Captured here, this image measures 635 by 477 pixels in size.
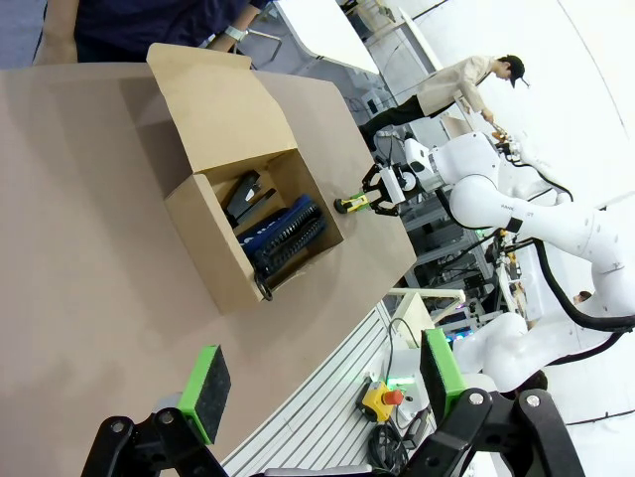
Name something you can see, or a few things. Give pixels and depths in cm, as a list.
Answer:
- navy pouch (289, 234): 50.1 cm
- black stapler (245, 194): 56.4 cm

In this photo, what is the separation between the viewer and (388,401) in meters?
0.818

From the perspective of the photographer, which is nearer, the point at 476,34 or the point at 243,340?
the point at 243,340

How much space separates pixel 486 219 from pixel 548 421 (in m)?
0.649

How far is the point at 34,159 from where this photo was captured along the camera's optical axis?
33.3 cm

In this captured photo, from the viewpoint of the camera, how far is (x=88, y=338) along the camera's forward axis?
33.6 cm

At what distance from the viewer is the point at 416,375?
2.951 ft

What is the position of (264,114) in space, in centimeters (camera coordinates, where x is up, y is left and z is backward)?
(21.3, 8.9, -56.8)

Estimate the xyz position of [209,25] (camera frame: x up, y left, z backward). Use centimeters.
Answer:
(40.8, 20.3, -56.9)

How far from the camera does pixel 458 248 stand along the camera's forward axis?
2392mm

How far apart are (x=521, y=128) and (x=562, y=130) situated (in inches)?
18.26

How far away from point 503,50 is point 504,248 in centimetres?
222.9

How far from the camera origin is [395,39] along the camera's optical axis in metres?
3.428

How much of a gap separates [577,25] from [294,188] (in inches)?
158.26

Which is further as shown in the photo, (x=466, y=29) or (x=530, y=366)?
(x=466, y=29)

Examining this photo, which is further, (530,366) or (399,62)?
(399,62)

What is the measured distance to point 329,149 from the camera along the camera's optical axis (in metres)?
0.863

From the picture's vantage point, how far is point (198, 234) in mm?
456
